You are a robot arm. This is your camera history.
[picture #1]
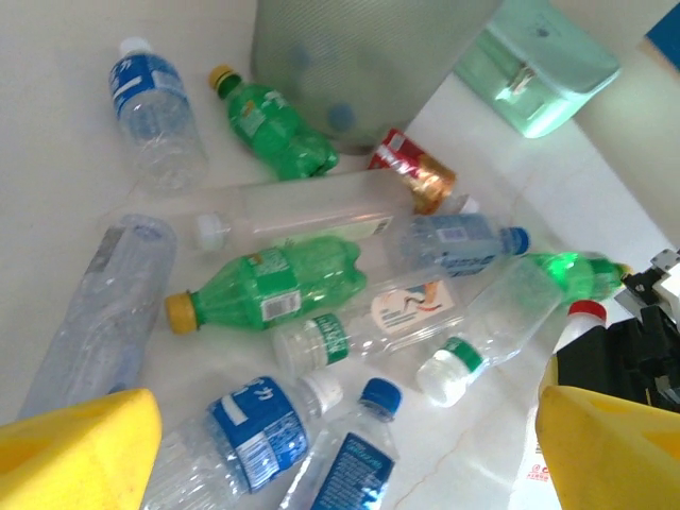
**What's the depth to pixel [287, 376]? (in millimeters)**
Close to 324 millimetres.

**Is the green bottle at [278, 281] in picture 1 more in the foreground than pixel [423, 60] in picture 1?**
yep

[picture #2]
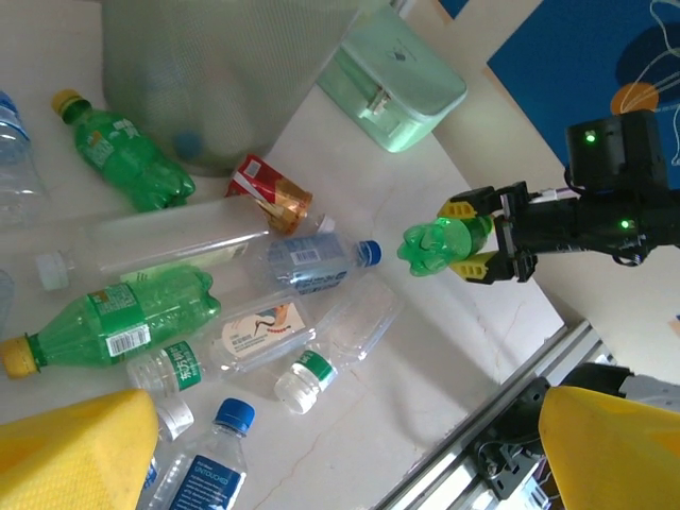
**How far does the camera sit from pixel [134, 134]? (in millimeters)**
About 410 millimetres from the camera.

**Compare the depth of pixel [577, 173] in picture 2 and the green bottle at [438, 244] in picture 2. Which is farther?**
The green bottle at [438, 244] in picture 2 sits farther back.

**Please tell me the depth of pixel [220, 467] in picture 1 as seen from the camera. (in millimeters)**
It's about 249 millimetres away.

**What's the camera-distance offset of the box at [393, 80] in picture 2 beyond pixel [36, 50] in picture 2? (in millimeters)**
The box at [393, 80] in picture 2 sits 181 millimetres further back.

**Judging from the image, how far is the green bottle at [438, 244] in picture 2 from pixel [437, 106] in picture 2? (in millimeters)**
That's roughly 315 millimetres.

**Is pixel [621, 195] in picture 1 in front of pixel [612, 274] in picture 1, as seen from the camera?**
nope

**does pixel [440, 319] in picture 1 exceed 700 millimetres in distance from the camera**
nope

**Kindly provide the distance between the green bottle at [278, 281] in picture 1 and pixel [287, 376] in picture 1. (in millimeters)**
About 76 millimetres, straight-line.

